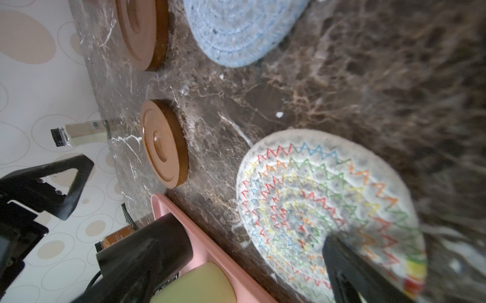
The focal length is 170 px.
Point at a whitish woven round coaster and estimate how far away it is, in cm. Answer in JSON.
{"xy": [316, 187], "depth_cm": 9.0}
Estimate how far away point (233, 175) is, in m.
0.15
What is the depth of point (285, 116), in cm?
10.0
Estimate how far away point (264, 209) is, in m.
0.12
